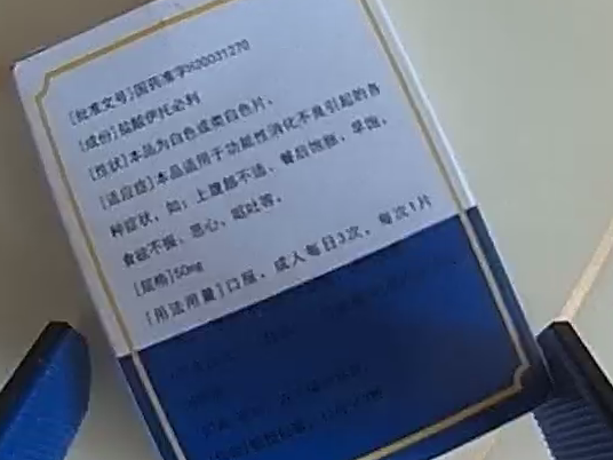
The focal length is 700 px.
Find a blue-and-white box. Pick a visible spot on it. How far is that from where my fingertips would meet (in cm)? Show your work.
Where the fingertips would meet: pixel (313, 343), depth ≈ 12.9 cm
Blue-and-white box: pixel (294, 277), depth ≈ 9.7 cm
Forward = object depth − fingertip depth = 9.7 − 12.9 = -3.2 cm
Right of the fingertips ≈ -0.3 cm
Down from the fingertips ≈ -1.9 cm
Straight-line distance = √(forward² + right² + down²) = √((-3.2)² + (-0.3)² + (-1.9)²) = 3.7 cm
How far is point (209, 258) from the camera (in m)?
0.097
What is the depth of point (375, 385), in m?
0.095
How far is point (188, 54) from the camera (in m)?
0.100
